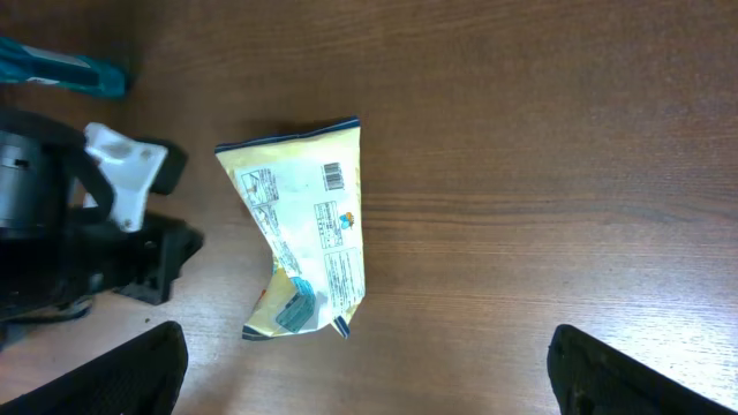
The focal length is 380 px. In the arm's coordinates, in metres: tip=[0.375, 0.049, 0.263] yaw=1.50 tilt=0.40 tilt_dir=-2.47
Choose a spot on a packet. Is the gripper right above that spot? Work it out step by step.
Packet: pixel (293, 172)
Going straight down, the gripper lands at: (445, 204)
Gap right in the image ≈ -0.122 m
Gap up in the image ≈ 0.031 m
Image right, in the arm's axes = (cos(yaw), sin(yaw)) = (cos(1.50), sin(1.50)) = (0.071, 0.997)
Image up, in the arm's axes = (-sin(yaw), cos(yaw)) = (-0.997, 0.071)
Move = gap right × image right + gap up × image up = -0.122 × (0.071, 0.997) + 0.031 × (-0.997, 0.071) = (-0.040, -0.119) m
Target = tip + move = (0.375, 0.049) + (-0.040, -0.119) = (0.335, -0.070) m
Distance to move = √((-0.040)² + (-0.119)²) = 0.126 m
Lined up (within 0.02 m)? 0.126 ≥ 0.02, so no
